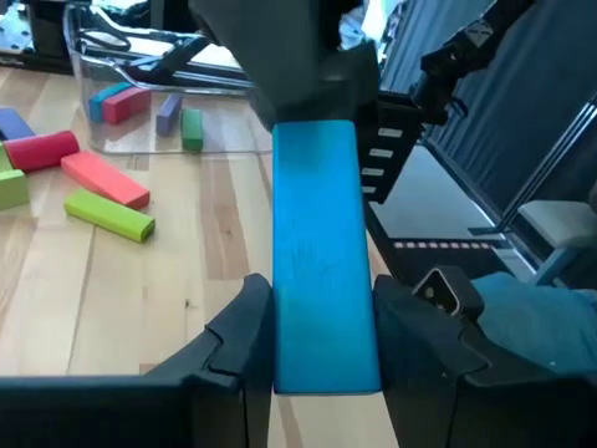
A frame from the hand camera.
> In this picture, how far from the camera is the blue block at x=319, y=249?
102 mm
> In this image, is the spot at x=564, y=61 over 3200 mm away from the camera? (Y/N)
N
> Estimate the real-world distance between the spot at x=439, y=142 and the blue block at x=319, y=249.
2847 mm
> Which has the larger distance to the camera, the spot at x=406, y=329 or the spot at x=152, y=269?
the spot at x=152, y=269
